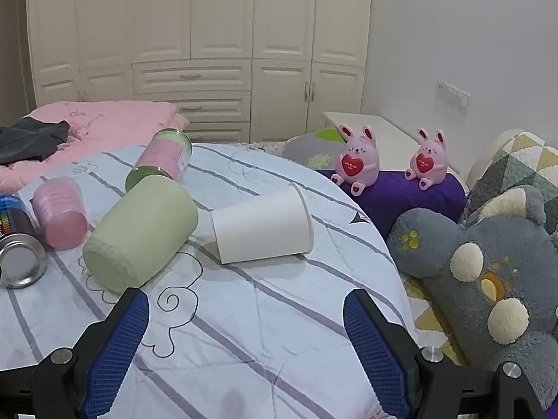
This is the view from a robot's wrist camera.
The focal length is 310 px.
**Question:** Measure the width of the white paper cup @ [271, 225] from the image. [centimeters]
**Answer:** Around 5.8cm.

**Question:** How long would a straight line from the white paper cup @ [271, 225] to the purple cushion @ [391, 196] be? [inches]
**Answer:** Around 22.7in.

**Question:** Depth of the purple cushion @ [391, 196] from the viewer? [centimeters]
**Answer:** Around 73.1cm.

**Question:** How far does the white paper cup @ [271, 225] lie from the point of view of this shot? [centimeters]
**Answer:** Around 27.8cm.

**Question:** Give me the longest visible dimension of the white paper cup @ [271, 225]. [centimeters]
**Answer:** Around 8.6cm.

